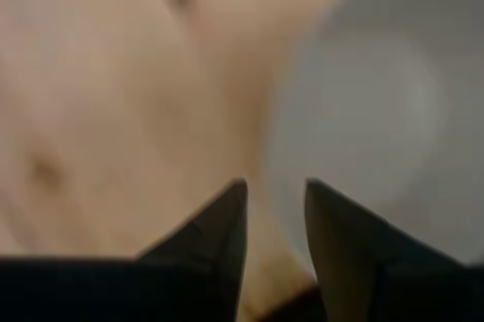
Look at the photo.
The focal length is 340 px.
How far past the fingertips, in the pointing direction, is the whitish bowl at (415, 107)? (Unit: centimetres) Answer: 12.5
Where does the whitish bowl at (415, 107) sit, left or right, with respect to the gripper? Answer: right
